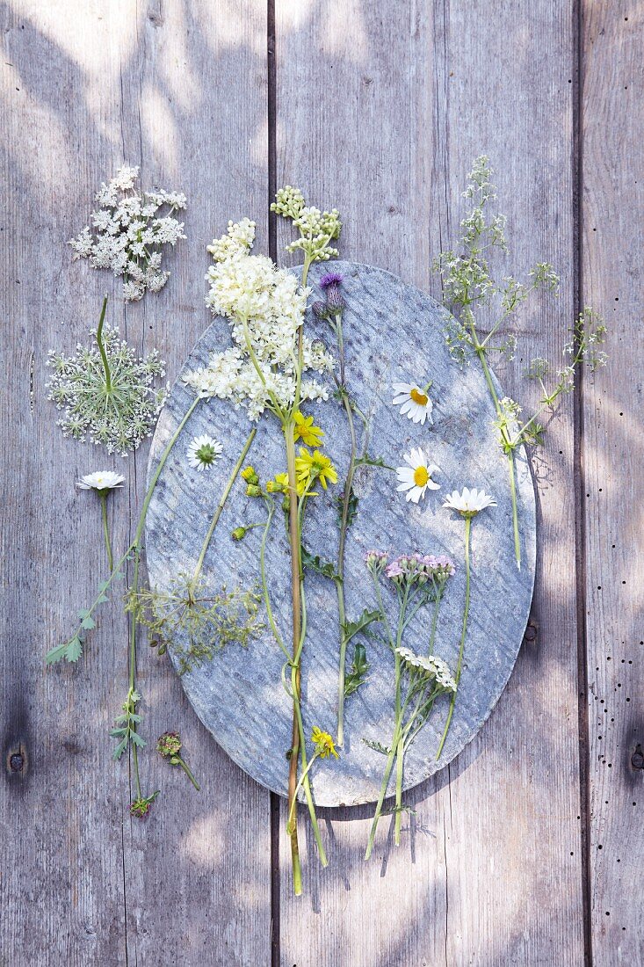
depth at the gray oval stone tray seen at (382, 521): 72.2 cm
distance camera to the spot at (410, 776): 71.7 cm
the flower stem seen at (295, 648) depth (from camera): 70.5 cm
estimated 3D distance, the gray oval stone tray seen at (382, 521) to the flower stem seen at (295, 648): 11.1 cm
